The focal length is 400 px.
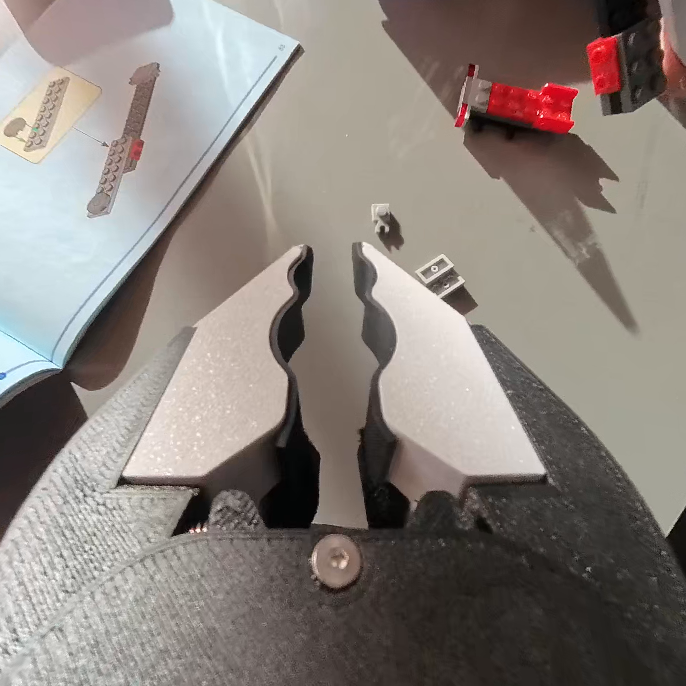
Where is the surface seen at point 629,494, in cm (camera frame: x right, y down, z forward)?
(4.4, 2.2, 6.6)

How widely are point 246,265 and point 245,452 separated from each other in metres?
0.12

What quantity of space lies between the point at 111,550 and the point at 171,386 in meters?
0.03

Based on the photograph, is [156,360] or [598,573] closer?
[598,573]

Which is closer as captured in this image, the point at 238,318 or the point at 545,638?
the point at 545,638

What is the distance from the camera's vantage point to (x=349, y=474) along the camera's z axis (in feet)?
0.56

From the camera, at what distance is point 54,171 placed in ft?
0.58

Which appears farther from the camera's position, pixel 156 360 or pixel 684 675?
pixel 156 360

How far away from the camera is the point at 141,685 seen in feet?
0.15

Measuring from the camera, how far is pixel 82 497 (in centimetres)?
6.4

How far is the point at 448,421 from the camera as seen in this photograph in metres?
0.08

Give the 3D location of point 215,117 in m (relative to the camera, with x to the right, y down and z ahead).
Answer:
(-0.065, -0.114, 0.184)

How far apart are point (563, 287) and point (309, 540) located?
6.88 inches

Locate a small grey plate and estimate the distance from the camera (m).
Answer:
[443, 274], 0.180 m

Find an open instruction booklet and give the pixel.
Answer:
(66, 176)

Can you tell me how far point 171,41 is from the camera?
0.19 meters

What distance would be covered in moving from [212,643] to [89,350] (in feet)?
0.52

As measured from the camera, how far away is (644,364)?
183 millimetres

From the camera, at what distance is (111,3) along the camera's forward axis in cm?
18.9
